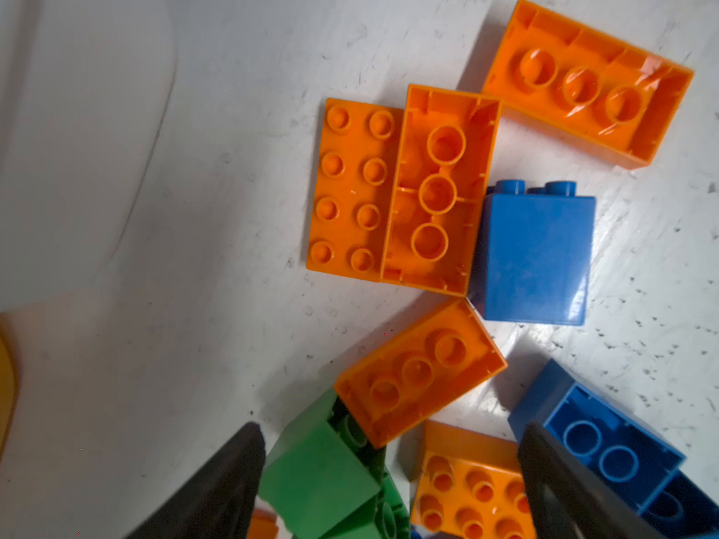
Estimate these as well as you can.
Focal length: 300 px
Input: The orange brick at pixel (468, 485) stays put; if you carried the green brick at pixel (324, 471) there, would you move it right or left across the image? Return JSON.
Output: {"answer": "right"}
Input: If the gripper has to reach the green brick at pixel (324, 471), which way should it move vertically in the image, up or down? Return JSON.
Output: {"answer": "down"}
Input: After the gripper moves 20 mm in its pointing direction, are the fingertips short of the point level with the orange brick at pixel (468, 485)? Return JSON.
Output: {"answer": false}
Input: Which way in the image should the gripper move, vertically, to back off from the orange brick at pixel (468, 485)? Reply with up or down. Return JSON.
Output: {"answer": "up"}
